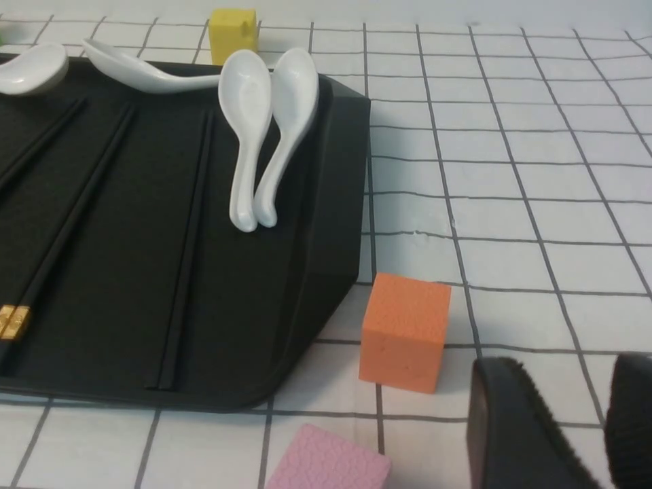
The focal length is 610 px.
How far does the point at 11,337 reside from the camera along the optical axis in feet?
1.010

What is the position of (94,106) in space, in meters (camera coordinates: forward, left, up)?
(0.499, 0.187, 0.112)

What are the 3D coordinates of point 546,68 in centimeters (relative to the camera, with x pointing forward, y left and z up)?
(56.5, -19.9, 15.9)

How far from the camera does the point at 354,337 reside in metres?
0.315

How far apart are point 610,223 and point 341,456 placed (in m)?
0.248

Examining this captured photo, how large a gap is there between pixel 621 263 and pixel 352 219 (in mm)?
157

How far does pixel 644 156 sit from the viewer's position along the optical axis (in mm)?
447

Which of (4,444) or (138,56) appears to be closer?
(4,444)

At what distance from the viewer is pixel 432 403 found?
282 millimetres

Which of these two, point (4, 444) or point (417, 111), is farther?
point (417, 111)

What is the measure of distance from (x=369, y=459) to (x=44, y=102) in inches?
16.24

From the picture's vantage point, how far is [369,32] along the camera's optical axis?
2.106 feet

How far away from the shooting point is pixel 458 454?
0.856ft

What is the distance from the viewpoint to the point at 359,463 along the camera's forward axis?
22.8cm

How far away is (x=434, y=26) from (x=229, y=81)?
0.297 metres

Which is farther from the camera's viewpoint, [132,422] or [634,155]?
[634,155]

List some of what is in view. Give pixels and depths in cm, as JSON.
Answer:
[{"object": "tray", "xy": [332, 204], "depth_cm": 35.7}, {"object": "pink block", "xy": [332, 462], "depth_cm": 22.9}]

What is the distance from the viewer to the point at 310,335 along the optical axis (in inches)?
11.59
